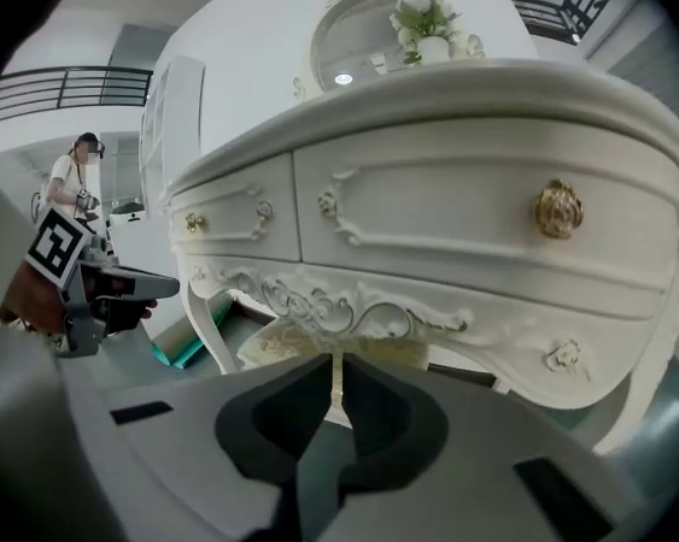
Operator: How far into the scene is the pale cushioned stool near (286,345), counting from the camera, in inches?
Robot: 13.2 in
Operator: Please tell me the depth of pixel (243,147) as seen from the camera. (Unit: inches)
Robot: 6.3 in
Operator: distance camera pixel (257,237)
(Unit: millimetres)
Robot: 213 mm
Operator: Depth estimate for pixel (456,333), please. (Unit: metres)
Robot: 0.120 m
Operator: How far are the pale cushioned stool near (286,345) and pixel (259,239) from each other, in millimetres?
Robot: 222 mm
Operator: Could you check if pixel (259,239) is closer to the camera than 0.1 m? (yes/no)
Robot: no
